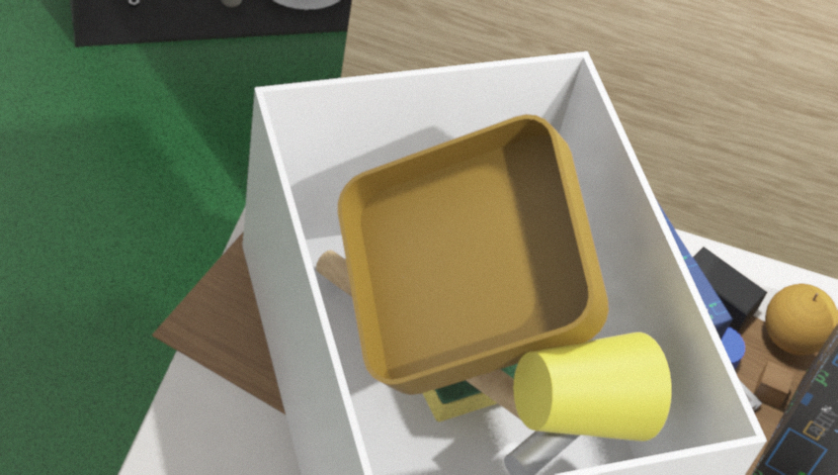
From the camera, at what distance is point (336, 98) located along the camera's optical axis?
50.47 inches

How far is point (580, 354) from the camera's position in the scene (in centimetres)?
117.4

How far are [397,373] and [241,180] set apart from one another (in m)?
1.158

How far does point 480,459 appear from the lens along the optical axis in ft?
4.318

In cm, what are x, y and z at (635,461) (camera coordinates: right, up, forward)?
(15.7, -16.2, 108.3)

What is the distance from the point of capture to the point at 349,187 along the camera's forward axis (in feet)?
4.197

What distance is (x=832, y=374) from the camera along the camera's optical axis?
46.66 inches

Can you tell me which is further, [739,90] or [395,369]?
[739,90]

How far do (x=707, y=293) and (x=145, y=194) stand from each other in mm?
1190

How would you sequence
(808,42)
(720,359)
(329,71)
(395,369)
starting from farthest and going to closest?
(329,71) → (808,42) → (395,369) → (720,359)

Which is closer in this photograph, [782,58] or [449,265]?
[449,265]

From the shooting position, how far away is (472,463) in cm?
131.3

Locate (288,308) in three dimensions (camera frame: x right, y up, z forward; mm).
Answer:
(-108, -58, 1241)

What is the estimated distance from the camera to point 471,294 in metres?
1.243

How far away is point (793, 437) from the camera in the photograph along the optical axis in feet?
4.140

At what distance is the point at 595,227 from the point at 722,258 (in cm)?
20.6

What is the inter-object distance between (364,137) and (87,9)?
132.7 centimetres
